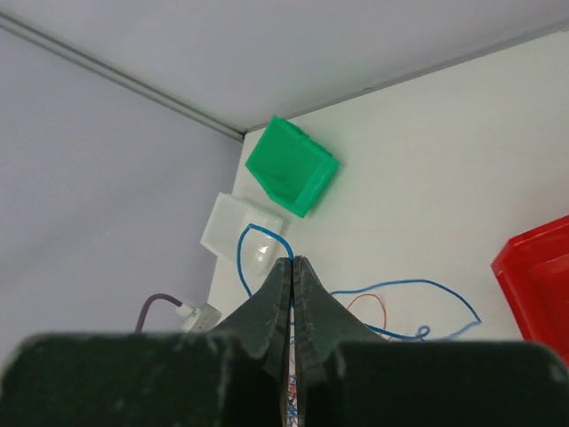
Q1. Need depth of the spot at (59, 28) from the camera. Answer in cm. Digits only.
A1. 71.8

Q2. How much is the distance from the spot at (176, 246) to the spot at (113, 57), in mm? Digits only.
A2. 427

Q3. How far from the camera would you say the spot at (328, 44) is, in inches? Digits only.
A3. 24.1

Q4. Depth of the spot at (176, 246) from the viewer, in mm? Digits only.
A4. 921

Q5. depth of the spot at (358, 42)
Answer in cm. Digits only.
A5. 59.3

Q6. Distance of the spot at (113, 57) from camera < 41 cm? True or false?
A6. false

